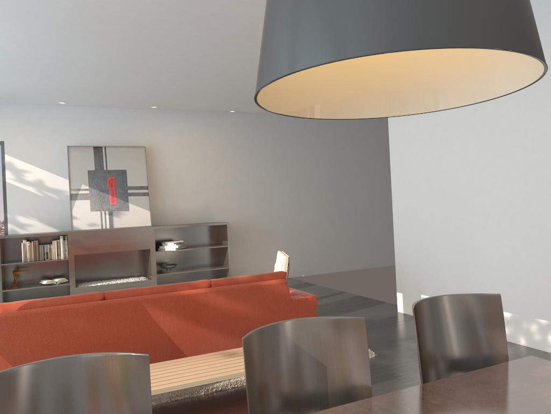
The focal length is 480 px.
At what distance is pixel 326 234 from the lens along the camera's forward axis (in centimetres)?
961

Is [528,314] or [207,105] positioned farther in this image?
[207,105]

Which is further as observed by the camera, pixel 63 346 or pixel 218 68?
pixel 218 68

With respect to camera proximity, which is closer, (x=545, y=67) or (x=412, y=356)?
(x=545, y=67)

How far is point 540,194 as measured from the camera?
417cm

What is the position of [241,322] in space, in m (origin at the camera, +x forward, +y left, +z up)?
(3.68, 0.26, -0.92)

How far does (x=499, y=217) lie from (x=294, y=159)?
17.0 ft

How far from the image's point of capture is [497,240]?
4.59 m

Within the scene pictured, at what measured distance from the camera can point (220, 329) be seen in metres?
3.61

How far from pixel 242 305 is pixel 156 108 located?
17.6 feet

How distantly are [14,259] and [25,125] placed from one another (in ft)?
6.71

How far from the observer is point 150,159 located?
8.16m

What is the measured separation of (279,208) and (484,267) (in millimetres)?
4893

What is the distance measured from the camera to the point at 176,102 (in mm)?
7749

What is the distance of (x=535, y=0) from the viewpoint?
4.15 meters

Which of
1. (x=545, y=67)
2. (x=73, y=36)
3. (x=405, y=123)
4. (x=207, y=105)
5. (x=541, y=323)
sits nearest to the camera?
(x=545, y=67)

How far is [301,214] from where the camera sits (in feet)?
30.8

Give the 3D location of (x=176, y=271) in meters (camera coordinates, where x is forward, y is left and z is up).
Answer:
(7.79, 1.62, -1.12)

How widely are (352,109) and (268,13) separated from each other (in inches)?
16.8

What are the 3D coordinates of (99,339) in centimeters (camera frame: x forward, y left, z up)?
(323, 119, -93)

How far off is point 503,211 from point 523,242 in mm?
342

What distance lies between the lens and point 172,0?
4.01m

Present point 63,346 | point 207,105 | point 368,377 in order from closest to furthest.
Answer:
point 368,377, point 63,346, point 207,105
